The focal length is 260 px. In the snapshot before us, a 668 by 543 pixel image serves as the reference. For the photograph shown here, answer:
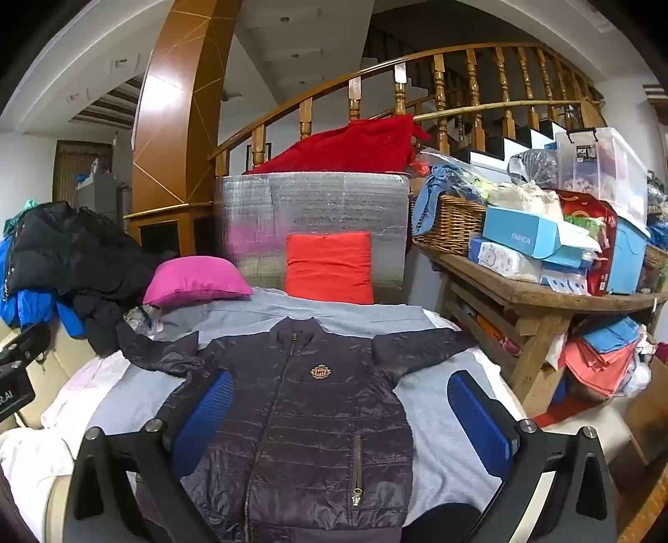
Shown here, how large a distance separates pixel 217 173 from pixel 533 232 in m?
1.457

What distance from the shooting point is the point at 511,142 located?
1.111 metres

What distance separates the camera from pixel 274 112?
1104 millimetres

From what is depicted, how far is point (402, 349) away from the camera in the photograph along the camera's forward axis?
0.616 meters

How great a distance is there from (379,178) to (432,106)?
231.2 centimetres

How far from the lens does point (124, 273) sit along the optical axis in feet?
2.253

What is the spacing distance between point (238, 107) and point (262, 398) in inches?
186.24

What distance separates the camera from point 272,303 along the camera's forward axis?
95.3cm

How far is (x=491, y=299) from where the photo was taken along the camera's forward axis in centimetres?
102.0

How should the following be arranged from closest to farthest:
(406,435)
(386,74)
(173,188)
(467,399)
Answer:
(467,399) → (406,435) → (173,188) → (386,74)

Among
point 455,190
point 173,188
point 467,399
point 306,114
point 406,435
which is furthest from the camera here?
point 306,114

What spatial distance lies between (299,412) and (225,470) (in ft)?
0.639

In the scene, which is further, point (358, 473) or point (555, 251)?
point (555, 251)

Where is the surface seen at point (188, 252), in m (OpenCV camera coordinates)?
(-0.728, -0.198, 1.090)

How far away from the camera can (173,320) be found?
0.819 metres

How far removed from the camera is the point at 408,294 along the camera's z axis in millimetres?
1408

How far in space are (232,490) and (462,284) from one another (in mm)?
1289

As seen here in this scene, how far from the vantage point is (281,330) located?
2.567 ft

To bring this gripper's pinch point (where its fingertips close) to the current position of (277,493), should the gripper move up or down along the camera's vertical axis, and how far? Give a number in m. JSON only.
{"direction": "down", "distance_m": 0.271}

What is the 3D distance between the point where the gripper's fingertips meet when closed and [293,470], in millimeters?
336

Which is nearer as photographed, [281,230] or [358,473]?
[358,473]

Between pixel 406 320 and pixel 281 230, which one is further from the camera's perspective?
pixel 281 230

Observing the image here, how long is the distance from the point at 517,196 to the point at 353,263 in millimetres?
769

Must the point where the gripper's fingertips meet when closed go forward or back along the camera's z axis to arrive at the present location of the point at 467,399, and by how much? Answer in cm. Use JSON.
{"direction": "back", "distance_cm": 3.0}

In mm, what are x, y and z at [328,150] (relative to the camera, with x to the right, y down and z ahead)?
(-48, -711, 1143)

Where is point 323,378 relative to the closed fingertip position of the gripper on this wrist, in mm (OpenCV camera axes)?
(-34, 160, 442)

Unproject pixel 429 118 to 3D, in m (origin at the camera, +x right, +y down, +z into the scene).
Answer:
(0.500, -0.954, 1.097)
